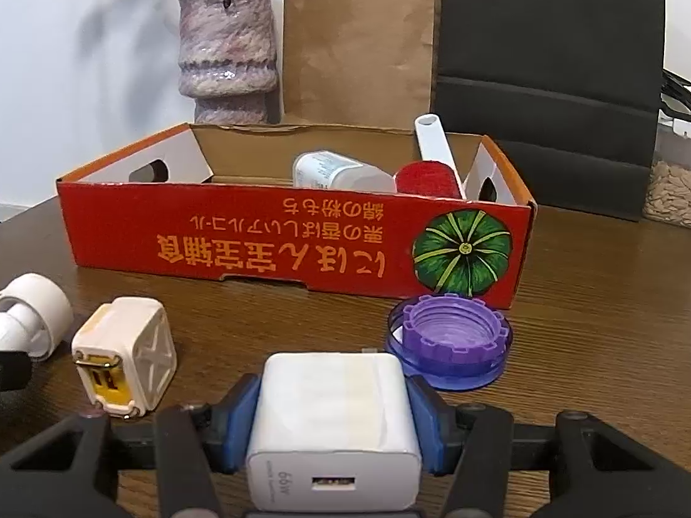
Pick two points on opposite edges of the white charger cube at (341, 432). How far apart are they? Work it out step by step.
Real size ≈ 3.9 cm
Endpoints: (251, 432), (415, 432)
Apparent size = 415 − 251 = 164 px
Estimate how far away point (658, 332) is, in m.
0.257
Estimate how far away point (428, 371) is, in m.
0.218
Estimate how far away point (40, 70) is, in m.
0.763
